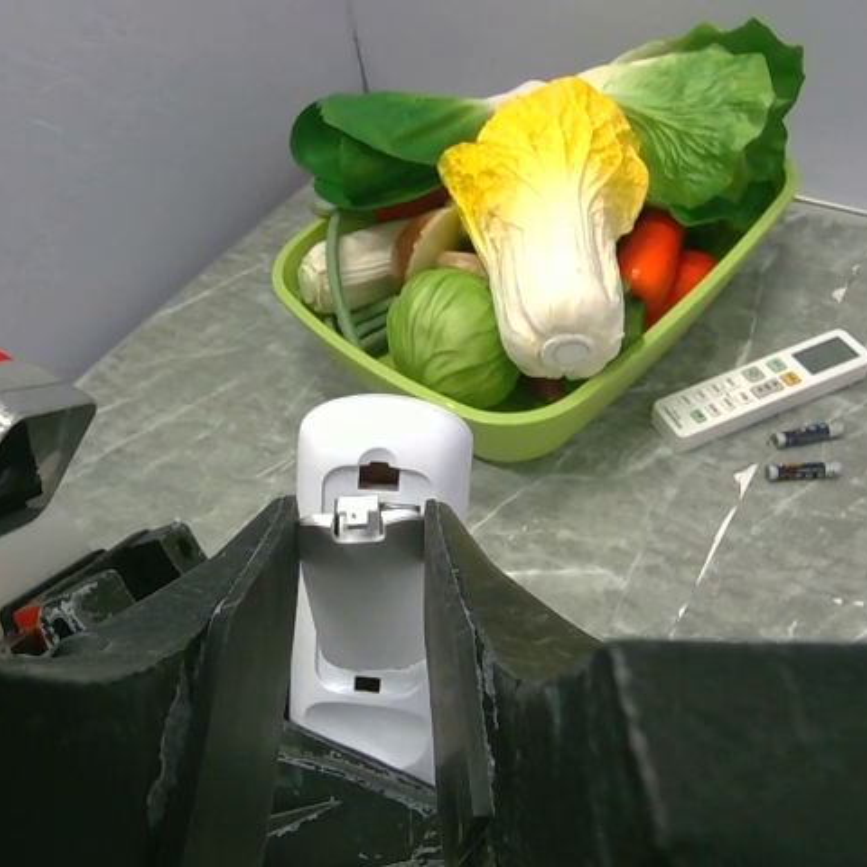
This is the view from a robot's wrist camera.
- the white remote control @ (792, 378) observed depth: 47.3 cm
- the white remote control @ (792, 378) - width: 4.0 cm
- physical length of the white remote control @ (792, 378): 15.4 cm
